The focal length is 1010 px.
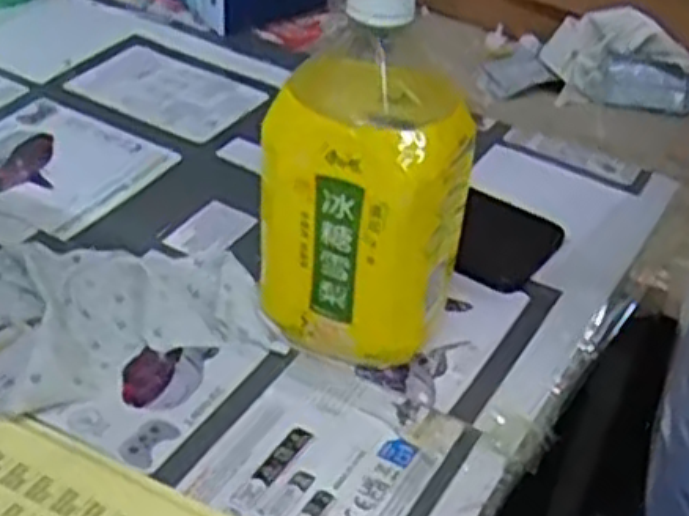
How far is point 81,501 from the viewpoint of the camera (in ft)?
1.507

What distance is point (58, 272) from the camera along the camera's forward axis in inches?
21.87

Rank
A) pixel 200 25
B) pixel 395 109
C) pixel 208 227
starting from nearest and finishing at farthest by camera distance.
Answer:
pixel 395 109 < pixel 208 227 < pixel 200 25

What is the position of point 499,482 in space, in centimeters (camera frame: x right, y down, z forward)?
(7.7, 11.1, 49.6)

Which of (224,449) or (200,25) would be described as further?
(200,25)

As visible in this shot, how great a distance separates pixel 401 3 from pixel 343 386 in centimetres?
20.1

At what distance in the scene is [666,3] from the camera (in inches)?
31.64

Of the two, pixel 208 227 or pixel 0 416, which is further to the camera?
pixel 208 227

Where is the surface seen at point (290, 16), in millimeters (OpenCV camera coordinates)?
(-47, -210, 888)

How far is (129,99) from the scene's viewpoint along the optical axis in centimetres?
75.9

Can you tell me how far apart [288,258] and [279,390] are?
71mm

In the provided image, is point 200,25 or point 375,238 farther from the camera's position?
point 200,25

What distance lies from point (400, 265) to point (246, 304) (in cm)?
10.6

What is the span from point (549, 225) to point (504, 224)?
0.100 ft

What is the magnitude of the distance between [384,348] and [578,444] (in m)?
0.394

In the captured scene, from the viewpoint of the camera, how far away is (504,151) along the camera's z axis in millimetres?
743

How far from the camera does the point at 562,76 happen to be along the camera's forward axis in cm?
82.0

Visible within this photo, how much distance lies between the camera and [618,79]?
0.832m

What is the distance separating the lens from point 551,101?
804 mm

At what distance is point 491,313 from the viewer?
0.592 meters

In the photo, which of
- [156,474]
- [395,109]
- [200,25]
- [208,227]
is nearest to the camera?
[156,474]

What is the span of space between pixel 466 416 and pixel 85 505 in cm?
19.8

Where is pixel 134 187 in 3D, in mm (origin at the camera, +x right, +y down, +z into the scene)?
(-140, -46, 674)
